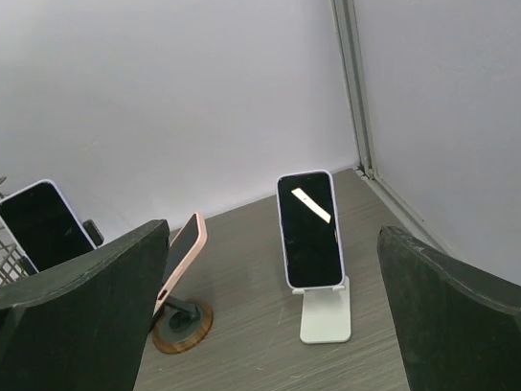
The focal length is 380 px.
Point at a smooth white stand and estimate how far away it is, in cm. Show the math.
Pixel: (327, 321)
Opposite edges: (302, 309), (350, 309)
Apparent size = 350 - 302 = 48 px
Physical size ≈ 6.6 cm
Depth = focal length · physical size / apparent size = 380 · 6.6 / 48 = 52.2 cm
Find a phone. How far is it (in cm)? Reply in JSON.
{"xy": [310, 229], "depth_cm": 47.6}
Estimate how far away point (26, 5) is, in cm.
57.7
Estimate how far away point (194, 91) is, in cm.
69.7
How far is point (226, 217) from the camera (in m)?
0.77
